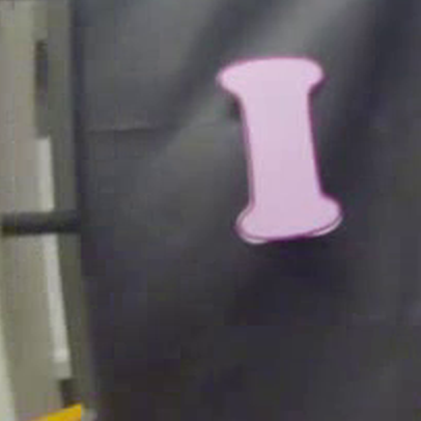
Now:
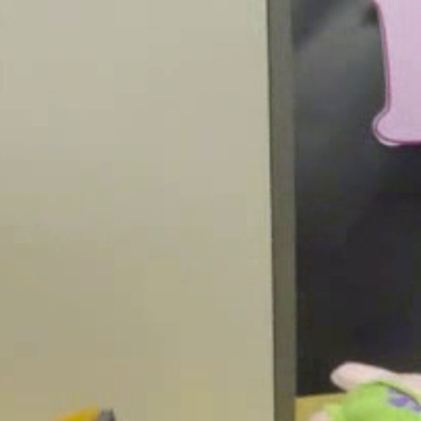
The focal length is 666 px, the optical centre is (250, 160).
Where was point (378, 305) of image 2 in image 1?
[243, 403]
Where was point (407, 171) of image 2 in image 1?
[272, 266]
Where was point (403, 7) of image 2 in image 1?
[266, 98]
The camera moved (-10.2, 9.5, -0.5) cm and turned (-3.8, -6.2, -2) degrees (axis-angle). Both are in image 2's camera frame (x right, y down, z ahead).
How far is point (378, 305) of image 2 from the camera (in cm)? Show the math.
Match in image 1: (243, 403)
Lens distortion: too large to triangulate
Depth by eye ≈ 103.4 cm
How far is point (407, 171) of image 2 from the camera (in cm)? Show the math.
Match in image 1: (272, 266)
Lens distortion: too large to triangulate
Depth by eye ≈ 103.4 cm
